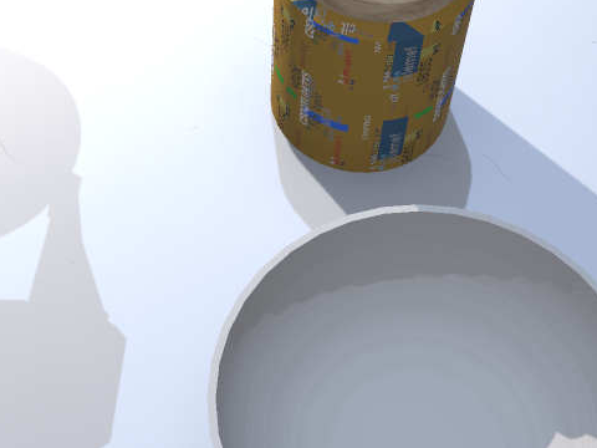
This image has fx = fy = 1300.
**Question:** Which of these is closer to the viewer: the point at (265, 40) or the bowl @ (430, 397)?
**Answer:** The bowl @ (430, 397).

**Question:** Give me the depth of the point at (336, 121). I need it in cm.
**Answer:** 53.3 centimetres.

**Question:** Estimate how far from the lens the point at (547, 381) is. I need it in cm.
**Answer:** 50.3 centimetres.

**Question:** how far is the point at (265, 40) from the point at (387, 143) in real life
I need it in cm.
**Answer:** 9.5 centimetres.

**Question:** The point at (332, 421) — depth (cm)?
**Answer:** 50.3 centimetres.

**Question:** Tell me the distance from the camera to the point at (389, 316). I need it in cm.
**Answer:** 51.8 centimetres.

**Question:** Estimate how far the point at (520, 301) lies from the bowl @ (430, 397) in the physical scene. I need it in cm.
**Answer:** 5.2 centimetres.

